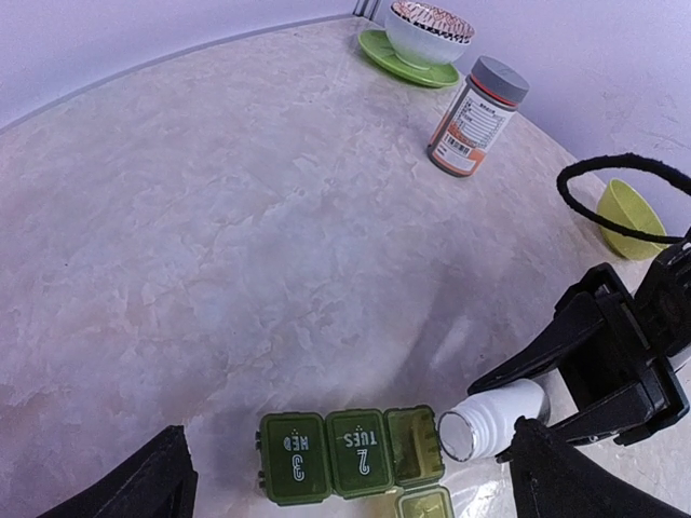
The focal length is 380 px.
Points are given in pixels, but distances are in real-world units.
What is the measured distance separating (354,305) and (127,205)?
0.525ft

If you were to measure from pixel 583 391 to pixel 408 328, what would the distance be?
11.7 cm

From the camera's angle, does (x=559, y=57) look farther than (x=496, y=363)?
Yes

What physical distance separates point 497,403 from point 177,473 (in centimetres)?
13.9

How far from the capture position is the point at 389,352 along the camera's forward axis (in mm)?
219

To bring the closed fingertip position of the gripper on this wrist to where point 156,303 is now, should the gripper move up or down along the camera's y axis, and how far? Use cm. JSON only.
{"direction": "up", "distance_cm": 2.7}

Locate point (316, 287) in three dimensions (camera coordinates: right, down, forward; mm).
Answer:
(-18, 17, 229)

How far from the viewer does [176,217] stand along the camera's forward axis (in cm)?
22.5

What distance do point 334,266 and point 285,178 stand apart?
80mm

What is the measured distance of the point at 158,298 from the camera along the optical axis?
19.2 cm

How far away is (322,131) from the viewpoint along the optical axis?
0.324 meters

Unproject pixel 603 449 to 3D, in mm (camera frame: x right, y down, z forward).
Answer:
(195, 145, 220)

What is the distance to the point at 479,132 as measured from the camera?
0.304 meters

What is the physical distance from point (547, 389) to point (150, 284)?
0.888ft

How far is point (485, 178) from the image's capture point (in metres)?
0.364

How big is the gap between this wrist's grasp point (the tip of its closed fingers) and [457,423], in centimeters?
8.2

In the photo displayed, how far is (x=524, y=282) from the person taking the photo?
29.3 centimetres

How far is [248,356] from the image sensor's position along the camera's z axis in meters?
0.191

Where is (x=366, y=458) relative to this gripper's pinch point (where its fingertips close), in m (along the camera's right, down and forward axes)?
(0.008, 0.038, 0.061)

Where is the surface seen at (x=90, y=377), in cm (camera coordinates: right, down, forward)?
(-12.8, 5.9, 15.5)

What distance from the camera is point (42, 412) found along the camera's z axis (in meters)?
0.135

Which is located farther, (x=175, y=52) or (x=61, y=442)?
(x=175, y=52)

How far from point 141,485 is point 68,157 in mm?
256

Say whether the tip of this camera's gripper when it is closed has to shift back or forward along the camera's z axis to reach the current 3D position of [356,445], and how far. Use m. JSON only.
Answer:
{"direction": "forward", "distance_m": 0.063}

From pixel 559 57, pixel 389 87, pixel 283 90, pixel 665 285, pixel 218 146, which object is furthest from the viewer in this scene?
pixel 559 57

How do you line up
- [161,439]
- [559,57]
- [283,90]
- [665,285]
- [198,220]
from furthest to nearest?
[559,57] > [283,90] > [198,220] > [665,285] > [161,439]
